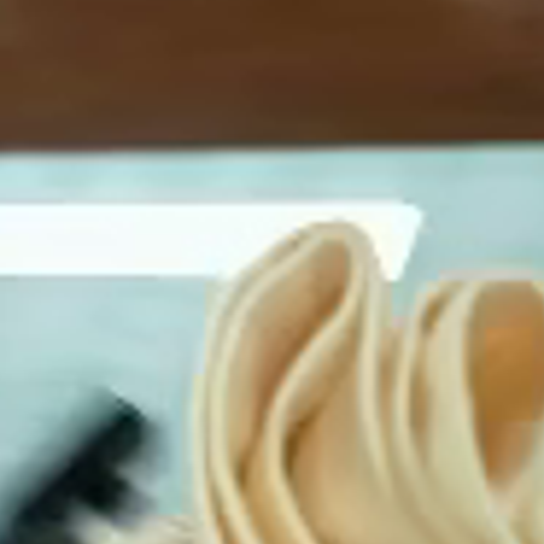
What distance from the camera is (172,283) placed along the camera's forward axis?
0.705 metres

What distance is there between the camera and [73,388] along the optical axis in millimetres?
693

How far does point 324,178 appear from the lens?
2.294 ft

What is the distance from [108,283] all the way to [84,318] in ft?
0.075

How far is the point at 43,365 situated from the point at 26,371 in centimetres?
1.1

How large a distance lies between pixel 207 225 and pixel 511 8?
185 millimetres

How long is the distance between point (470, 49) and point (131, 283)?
20.9 cm

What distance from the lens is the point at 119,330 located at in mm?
702

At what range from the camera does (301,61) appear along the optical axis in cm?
72.1

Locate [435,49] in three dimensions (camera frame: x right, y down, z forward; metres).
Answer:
(0.081, -0.108, 0.687)

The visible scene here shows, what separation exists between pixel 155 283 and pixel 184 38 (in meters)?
0.136

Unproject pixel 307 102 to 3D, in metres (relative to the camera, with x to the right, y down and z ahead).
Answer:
(0.019, -0.087, 0.723)

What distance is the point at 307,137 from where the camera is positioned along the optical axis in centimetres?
72.1

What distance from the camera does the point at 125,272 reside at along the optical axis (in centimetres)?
72.1

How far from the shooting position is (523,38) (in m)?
0.667

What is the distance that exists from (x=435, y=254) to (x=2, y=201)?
11.03 inches

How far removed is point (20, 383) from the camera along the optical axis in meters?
0.719

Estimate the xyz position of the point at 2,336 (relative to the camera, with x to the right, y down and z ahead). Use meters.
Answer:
(-0.147, 0.035, 0.743)
